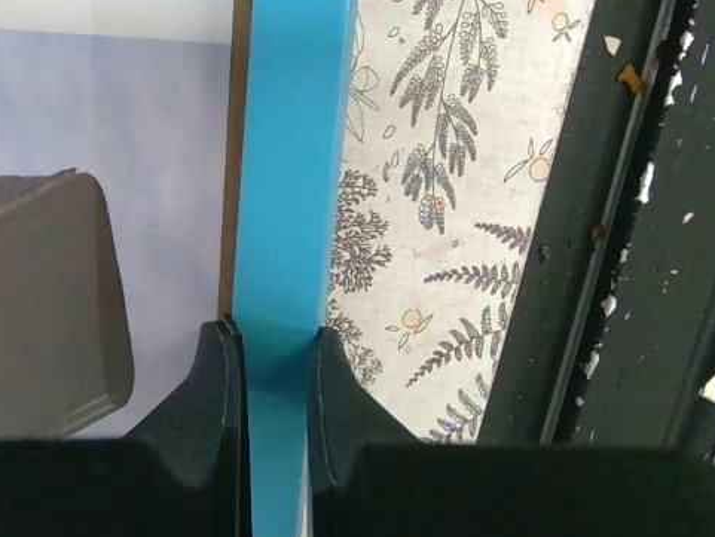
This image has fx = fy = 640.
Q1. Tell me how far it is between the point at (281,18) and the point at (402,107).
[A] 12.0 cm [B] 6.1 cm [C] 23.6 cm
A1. [A] 12.0 cm

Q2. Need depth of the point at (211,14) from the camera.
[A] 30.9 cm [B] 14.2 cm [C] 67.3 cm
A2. [B] 14.2 cm

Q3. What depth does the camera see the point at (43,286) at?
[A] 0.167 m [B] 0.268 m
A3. [A] 0.167 m

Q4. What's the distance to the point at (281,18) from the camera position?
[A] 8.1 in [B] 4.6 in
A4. [B] 4.6 in

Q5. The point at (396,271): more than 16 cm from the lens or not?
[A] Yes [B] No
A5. [A] Yes

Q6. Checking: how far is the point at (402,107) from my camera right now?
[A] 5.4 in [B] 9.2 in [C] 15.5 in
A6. [B] 9.2 in

